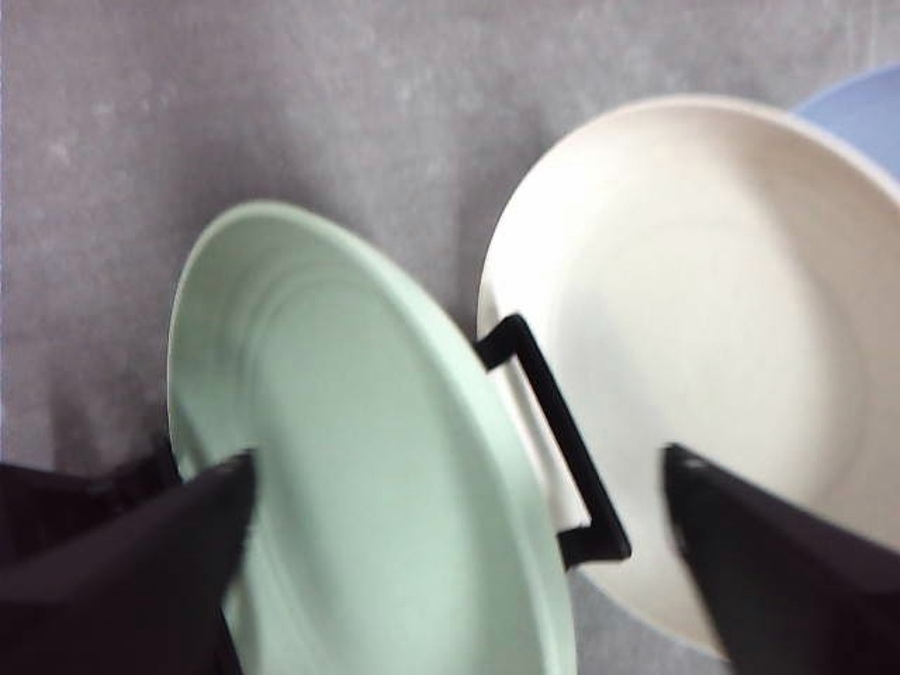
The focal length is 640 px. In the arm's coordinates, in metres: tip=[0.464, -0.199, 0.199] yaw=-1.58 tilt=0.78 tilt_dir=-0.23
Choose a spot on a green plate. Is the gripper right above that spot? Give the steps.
Green plate: pixel (404, 554)
Going straight down, the gripper lands at: (421, 503)
Error right in the picture ≈ -0.001 m
Error up in the picture ≈ -0.012 m
Picture right, in the arm's axes = (cos(yaw), sin(yaw)) = (cos(-1.58), sin(-1.58)) = (-0.009, -1.000)
Picture up, in the arm's axes = (-sin(yaw), cos(yaw)) = (1.000, -0.009)
Move = error right · picture right + error up · picture up = -0.001 · (-0.009, -1.000) + (-0.012) · (1.000, -0.009) = (-0.012, 0.001) m
Target = tip + move = (0.464, -0.199) + (-0.012, 0.001) = (0.452, -0.198) m
Length of the move = √((-0.012)² + 0.001²) = 0.012 m
Lined up (within 0.02 m)? 0.012 < 0.02, so yes
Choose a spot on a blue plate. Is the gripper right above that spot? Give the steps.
Blue plate: pixel (861, 108)
Going straight down, the gripper lands at: (421, 503)
Error right in the picture ≈ 0.207 m
Error up in the picture ≈ 0.190 m
Picture right, in the arm's axes = (cos(yaw), sin(yaw)) = (cos(-1.58), sin(-1.58)) = (-0.009, -1.000)
Picture up, in the arm's axes = (-sin(yaw), cos(yaw)) = (1.000, -0.009)
Move = error right · picture right + error up · picture up = 0.207 · (-0.009, -1.000) + 0.190 · (1.000, -0.009) = (0.188, -0.209) m
Target = tip + move = (0.464, -0.199) + (0.188, -0.209) = (0.652, -0.408) m
Length of the move = √(0.188² + (-0.209)²) = 0.281 m
Lined up (within 0.02 m)? 0.281 ≥ 0.02, so no
